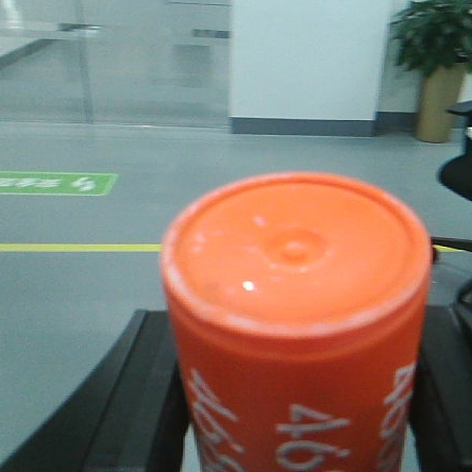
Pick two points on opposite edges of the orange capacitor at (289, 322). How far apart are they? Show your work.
Physical size ≈ 3.9 cm
Endpoints: (170, 322), (422, 322)
Apparent size = 422 - 170 = 252 px
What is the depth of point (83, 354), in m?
1.55
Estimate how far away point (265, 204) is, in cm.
9.4
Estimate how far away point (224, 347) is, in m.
0.08
